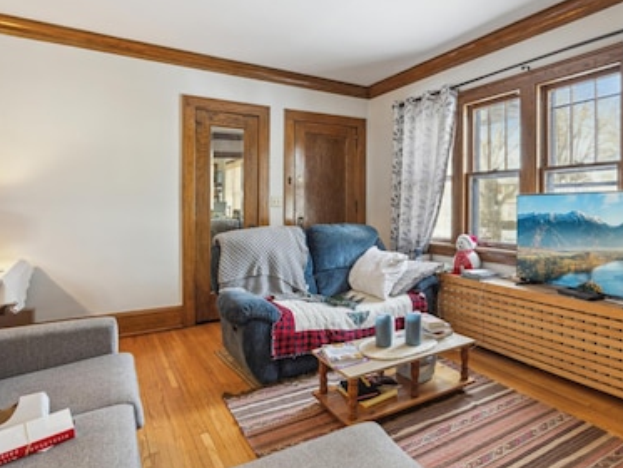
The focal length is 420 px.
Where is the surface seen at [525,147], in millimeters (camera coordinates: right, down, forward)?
(1699, -681, 2994)

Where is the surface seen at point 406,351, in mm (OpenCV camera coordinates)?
(545, 642, 2287)

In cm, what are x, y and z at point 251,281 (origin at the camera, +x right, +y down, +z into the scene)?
(-41, 35, 341)

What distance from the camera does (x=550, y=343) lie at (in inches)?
98.8

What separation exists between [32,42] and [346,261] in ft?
9.85

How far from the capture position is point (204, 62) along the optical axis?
13.5ft

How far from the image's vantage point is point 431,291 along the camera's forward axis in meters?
3.42

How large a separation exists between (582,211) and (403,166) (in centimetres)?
205

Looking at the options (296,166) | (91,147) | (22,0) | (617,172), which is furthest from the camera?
(296,166)

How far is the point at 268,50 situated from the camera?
3.87 metres

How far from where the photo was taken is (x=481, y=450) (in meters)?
1.92

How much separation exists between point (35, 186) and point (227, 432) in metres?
2.62

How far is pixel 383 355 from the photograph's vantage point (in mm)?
2255

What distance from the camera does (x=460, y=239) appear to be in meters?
3.40

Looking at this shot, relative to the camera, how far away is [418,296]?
3.26 metres

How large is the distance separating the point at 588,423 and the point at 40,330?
271cm

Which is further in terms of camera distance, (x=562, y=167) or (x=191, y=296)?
(x=191, y=296)

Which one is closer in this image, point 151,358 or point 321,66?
point 151,358

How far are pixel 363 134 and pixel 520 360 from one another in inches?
123

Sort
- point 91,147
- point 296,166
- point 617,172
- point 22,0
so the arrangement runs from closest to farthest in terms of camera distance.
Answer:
1. point 617,172
2. point 22,0
3. point 91,147
4. point 296,166

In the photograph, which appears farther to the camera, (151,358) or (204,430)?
(151,358)

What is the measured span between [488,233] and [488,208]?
22 cm

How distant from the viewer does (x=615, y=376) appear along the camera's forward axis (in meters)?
2.13
